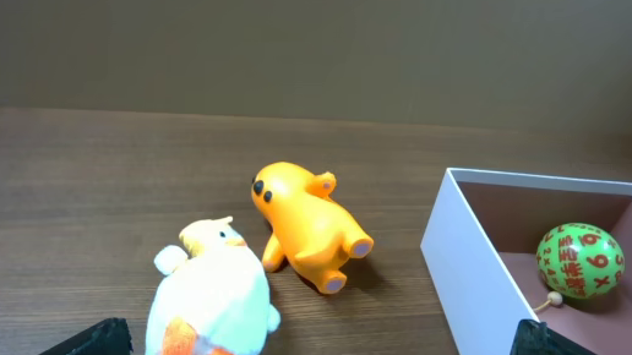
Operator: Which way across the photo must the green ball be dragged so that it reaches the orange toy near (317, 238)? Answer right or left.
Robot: left
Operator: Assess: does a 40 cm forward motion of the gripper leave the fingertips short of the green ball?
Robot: no
